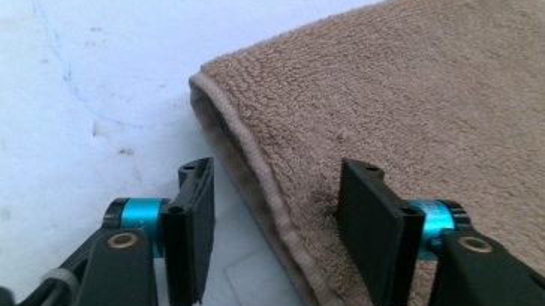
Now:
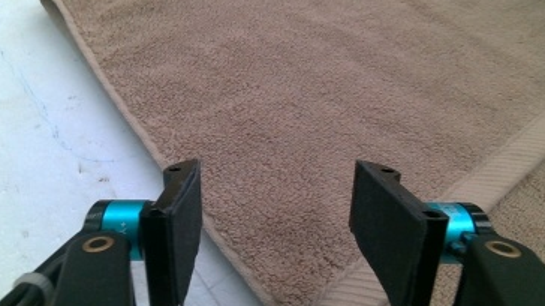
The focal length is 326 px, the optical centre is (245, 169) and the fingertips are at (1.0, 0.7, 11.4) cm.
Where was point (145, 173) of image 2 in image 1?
[184, 149]
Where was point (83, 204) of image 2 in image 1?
[92, 183]
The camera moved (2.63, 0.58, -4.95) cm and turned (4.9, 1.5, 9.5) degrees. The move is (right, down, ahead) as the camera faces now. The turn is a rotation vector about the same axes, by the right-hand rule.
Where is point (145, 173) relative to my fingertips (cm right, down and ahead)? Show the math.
In image 1: (184, 149)
Lens distortion: small
Corrected for the turn = (184, 149) rotated by (-4.9, -1.5, -9.5) degrees = (175, 188)
Shift in x = 175 − 145 = 30 px
Pixels from centre = 175 − 245 = -70 px
Depth = (focal length × move right − pixels from centre × move ahead) ÷ shift = (326 × 2.63 − (-70) × (-4.95)) ÷ 30 = (857.38 − 346.5) ÷ 30 = 510.88 ÷ 30 = 17.0 cm
Right of the camera = (x − centre x) × depth ÷ focal length = (145 − 245) × 17.0 ÷ 326 = -5.2 cm
Down from the camera = (y − centre y) × depth ÷ focal length = (173 − 169) × 17.0 ÷ 326 = 0.2 cm
Offset = (right, down, depth) − fingertips = (-5.2, 0.2, 17.0) − (1.0, 0.7, 11.4) = (-6.2, -0.5, 5.6) cm
Between the fingers? no
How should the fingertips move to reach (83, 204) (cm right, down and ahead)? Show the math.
In image 1: (92, 183)
Lens distortion: small
Corrected for the turn = (92, 183) rotated by (-4.9, -1.5, -9.5) degrees = (87, 238)
Shift in y = 238 − 204 = 34 px
Pixels from centre = 238 − 169 = 69 px
Depth = (focal length × move down − pixels from centre × move ahead) ÷ shift = (326 × 0.58 − 69 × (-4.95)) ÷ 34 = (189.08 − (-341.55)) ÷ 34 = 530.63 ÷ 34 = 15.6 cm
Right of the camera = (x − centre x) × depth ÷ focal length = (83 − 245) × 15.6 ÷ 326 = -7.8 cm
Down from the camera = (y − centre y) × depth ÷ focal length = (204 − 169) × 15.6 ÷ 326 = 1.7 cm
Offset = (right, down, depth) − fingertips = (-7.8, 1.7, 15.6) − (1.0, 0.7, 11.4) = (-8.8, 1.0, 4.2) cm
Between the fingers? no
